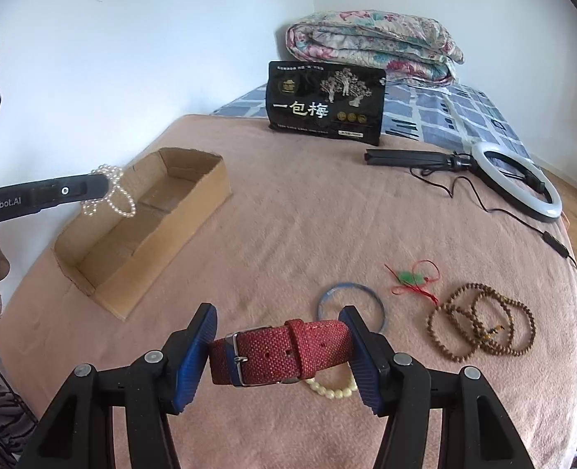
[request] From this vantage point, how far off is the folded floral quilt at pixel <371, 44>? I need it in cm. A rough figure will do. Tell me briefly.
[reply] It's about 78cm away.
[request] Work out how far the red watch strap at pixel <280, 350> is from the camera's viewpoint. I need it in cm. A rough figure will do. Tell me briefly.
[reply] It's about 8cm away.
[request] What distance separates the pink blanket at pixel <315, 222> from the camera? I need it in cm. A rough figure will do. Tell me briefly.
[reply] The depth is 33cm.
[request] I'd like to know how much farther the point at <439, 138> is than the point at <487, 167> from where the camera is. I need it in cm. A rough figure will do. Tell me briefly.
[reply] That's about 15cm.
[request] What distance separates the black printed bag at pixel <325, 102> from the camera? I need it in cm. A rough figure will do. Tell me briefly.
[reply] It's roughly 45cm from the lens.
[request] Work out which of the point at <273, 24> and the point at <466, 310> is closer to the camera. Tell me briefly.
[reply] Looks like the point at <466, 310>.
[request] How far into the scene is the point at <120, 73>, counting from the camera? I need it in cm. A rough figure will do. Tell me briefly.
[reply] 41cm, roughly.
